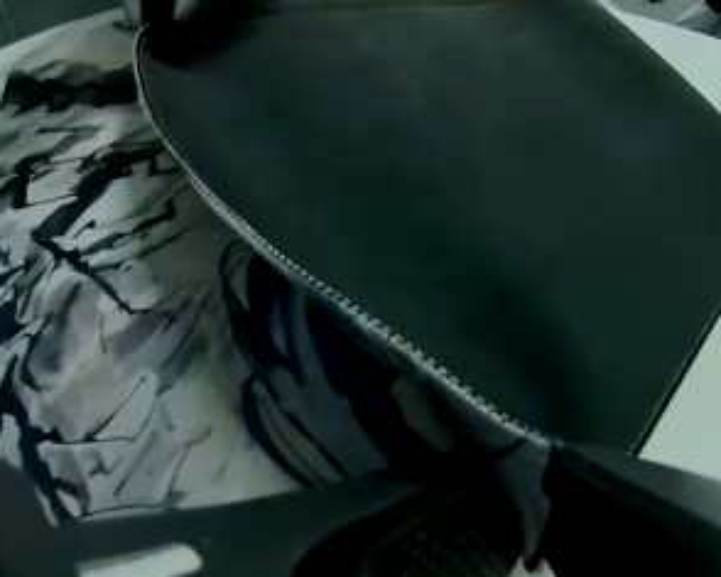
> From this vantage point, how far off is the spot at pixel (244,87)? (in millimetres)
~177 mm
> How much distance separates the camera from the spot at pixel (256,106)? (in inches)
~6.7 in
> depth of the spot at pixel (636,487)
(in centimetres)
~5.5 cm
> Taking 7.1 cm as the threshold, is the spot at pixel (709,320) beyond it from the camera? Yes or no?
yes
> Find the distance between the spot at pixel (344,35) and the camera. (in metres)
~0.192 m
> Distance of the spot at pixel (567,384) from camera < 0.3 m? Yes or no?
yes
